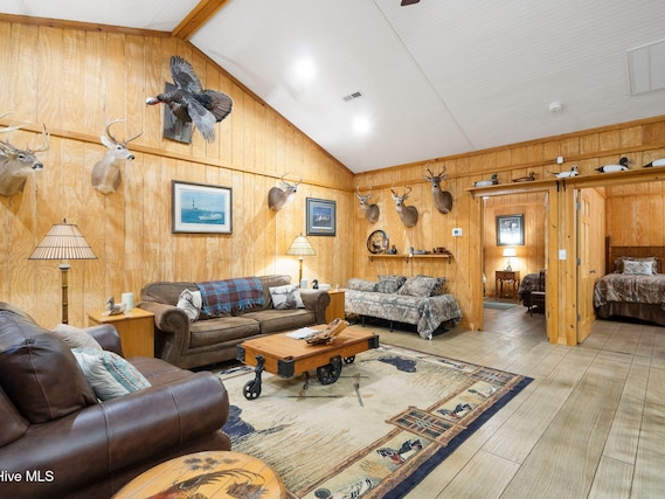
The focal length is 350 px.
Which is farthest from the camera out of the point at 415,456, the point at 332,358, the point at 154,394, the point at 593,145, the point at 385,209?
the point at 385,209

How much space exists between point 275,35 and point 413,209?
10.9 feet

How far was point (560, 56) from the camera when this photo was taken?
3580 millimetres

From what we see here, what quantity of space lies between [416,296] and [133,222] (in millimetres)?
3943

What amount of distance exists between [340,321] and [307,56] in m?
3.16

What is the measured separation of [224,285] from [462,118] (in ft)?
12.4

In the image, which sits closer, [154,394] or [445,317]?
[154,394]

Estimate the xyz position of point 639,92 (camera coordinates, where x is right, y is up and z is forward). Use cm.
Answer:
(320, 163, 380)

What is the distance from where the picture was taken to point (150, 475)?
3.73ft

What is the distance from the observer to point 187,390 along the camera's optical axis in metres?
1.53

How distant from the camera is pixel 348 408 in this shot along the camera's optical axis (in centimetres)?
273

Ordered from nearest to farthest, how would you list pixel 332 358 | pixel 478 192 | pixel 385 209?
pixel 332 358, pixel 478 192, pixel 385 209

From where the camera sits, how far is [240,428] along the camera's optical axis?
2418 millimetres

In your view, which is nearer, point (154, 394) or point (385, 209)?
point (154, 394)

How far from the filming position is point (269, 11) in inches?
146

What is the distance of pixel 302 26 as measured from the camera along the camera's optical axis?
3.84 meters

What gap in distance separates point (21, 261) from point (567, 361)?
566 cm

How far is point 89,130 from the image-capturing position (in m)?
3.62

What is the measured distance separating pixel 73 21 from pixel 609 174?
6070mm

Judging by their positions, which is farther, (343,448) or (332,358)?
(332,358)

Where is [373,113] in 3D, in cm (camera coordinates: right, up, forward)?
(57, 192, 505)

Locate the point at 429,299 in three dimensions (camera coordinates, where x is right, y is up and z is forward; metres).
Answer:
(1.36, -0.71, 5.03)

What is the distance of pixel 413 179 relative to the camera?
606cm
